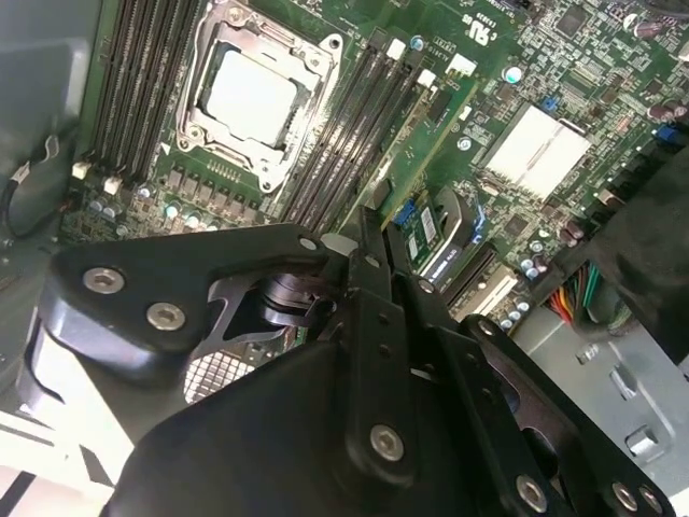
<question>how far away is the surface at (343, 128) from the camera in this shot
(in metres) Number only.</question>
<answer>0.250</answer>
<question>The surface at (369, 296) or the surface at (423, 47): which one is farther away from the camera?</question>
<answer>surface at (423, 47)</answer>
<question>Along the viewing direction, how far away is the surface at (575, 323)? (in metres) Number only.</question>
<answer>0.252</answer>
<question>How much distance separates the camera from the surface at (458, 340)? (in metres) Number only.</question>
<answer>0.101</answer>
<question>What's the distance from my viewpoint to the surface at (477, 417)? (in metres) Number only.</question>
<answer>0.078</answer>
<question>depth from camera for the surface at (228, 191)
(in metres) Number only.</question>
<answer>0.277</answer>
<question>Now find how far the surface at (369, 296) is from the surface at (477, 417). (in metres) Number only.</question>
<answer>0.037</answer>
